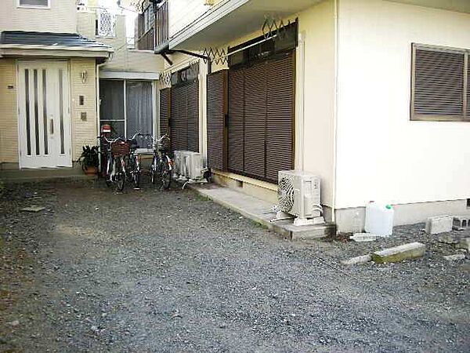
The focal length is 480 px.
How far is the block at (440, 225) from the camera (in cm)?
596.0
